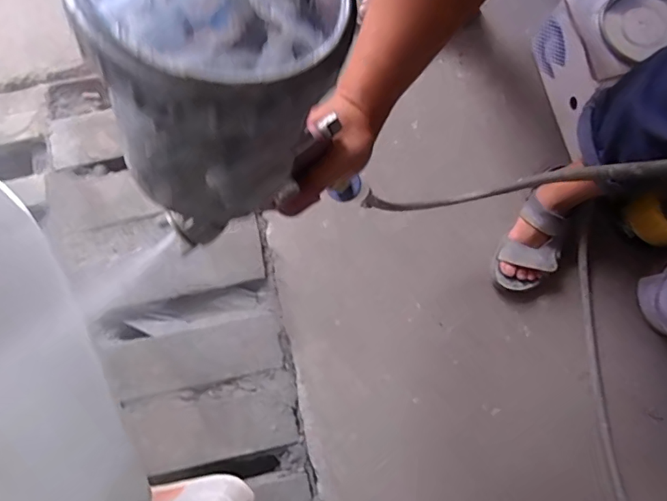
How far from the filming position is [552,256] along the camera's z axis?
33.27 inches

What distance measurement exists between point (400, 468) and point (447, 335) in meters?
0.238

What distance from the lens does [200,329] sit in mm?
908

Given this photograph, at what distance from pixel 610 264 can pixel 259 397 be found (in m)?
0.676

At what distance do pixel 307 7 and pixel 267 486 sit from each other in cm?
87.3

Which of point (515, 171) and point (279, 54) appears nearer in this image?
point (279, 54)

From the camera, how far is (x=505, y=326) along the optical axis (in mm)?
884

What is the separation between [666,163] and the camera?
42.1 centimetres

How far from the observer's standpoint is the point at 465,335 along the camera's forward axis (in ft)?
2.896

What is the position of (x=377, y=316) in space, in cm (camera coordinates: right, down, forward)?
(8.0, 11.9, 89.9)

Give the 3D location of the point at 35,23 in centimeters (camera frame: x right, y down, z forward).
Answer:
(-60.5, -46.1, 103.3)

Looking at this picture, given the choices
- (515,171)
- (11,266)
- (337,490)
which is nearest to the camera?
(11,266)

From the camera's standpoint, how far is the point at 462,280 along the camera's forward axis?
2.960ft

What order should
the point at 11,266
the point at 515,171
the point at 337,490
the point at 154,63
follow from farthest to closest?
the point at 515,171
the point at 337,490
the point at 11,266
the point at 154,63

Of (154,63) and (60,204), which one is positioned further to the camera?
(60,204)

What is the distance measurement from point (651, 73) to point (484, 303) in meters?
0.447

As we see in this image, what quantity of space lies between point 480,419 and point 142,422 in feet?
1.900

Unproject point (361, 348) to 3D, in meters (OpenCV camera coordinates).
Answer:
(0.051, 0.173, 0.882)

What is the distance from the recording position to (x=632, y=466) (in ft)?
2.766

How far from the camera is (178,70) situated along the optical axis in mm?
154

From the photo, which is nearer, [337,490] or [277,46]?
[277,46]

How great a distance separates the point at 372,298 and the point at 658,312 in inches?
18.95

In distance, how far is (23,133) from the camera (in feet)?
3.193
